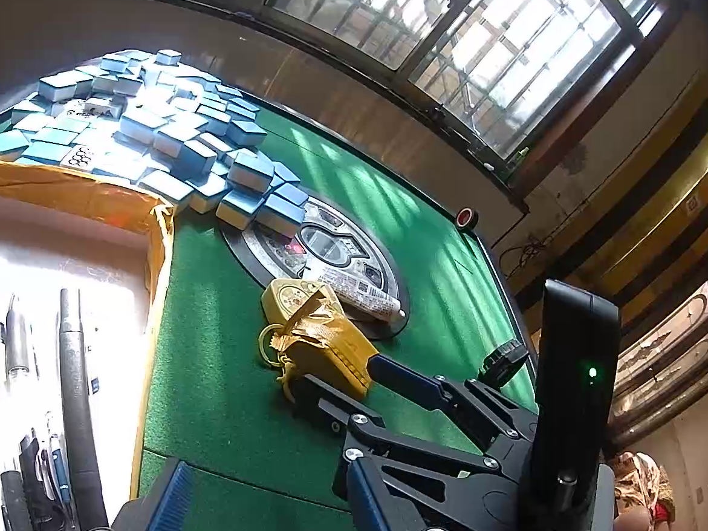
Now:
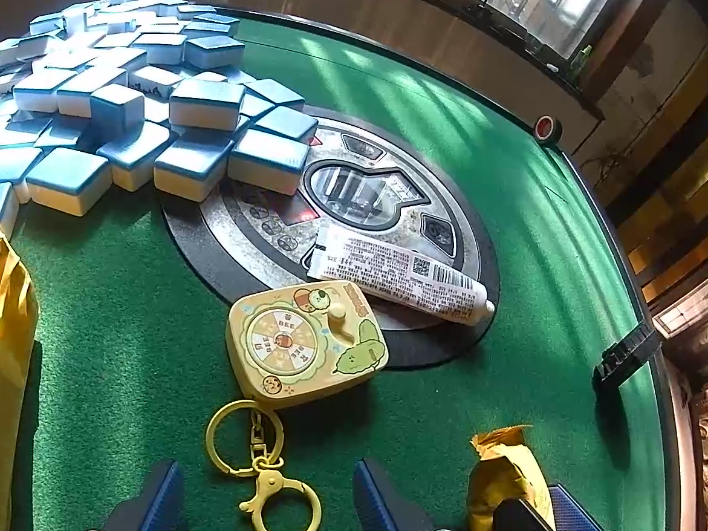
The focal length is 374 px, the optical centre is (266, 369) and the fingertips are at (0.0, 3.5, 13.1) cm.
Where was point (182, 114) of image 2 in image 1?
[237, 175]
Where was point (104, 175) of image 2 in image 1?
[189, 198]
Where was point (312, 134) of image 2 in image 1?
[304, 205]
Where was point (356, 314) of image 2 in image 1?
[331, 299]
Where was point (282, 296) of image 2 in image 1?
[295, 282]
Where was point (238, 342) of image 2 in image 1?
[276, 297]
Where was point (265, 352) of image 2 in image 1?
[289, 304]
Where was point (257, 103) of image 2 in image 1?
[275, 178]
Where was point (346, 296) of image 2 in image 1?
[326, 290]
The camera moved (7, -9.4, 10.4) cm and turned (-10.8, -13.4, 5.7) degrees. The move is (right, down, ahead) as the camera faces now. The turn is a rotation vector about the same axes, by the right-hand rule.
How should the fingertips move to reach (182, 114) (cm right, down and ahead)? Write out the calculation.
Same point in image 1: (237, 175)
Lens distortion: too large to triangulate
Estimated depth ≈ 17.4 cm
Right of the camera ≈ -4.8 cm
Down from the camera ≈ -14.7 cm
From the fingertips = (right, down, depth) − fingertips = (-4.8, -14.7, 17.4) − (0.0, 3.5, 13.1) = (-4.8, -18.2, 4.3) cm
Is that point where the fingertips would close? no
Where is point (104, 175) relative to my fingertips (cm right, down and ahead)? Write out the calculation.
Same point in image 1: (189, 198)
Lens distortion: too large to triangulate
Estimated depth ≈ 16.9 cm
Right of the camera ≈ -8.8 cm
Down from the camera ≈ -10.5 cm
From the fingertips = (right, down, depth) − fingertips = (-8.8, -10.5, 16.9) − (0.0, 3.5, 13.1) = (-8.8, -14.0, 3.8) cm
Is that point where the fingertips would close? no
